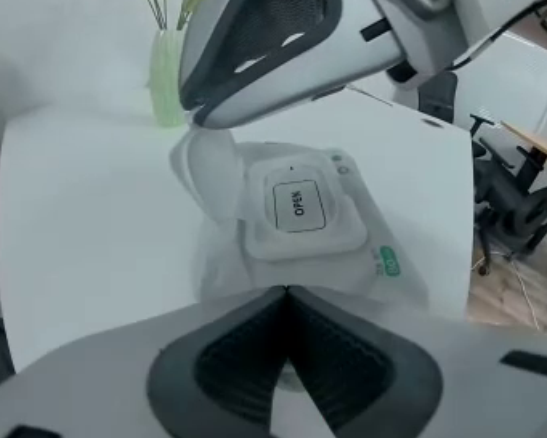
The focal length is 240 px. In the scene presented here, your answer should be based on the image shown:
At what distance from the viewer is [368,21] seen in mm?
73

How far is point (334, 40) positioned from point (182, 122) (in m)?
0.282

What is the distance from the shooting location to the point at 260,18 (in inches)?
4.24

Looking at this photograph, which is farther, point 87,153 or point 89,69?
point 89,69

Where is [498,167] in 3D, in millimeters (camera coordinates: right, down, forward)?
(1195, -218, 975)

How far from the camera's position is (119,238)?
0.158m

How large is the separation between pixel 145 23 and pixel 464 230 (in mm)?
612

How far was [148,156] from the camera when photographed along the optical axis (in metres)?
0.241

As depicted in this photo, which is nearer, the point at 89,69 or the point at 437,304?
the point at 437,304

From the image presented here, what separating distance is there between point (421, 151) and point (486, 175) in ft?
3.655

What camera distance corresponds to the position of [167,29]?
0.221m

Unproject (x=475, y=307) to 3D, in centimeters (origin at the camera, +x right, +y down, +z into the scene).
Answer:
(113.6, 56.3, 114.0)

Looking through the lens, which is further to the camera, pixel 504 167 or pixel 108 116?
pixel 504 167

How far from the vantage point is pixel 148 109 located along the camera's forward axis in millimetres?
339

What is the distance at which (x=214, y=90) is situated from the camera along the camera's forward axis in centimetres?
10.1

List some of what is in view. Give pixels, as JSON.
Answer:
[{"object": "wet wipes pack", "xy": [305, 255]}, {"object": "square marked OPEN", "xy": [299, 207]}]

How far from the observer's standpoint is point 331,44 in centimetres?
8.1

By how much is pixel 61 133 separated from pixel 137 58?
0.251m
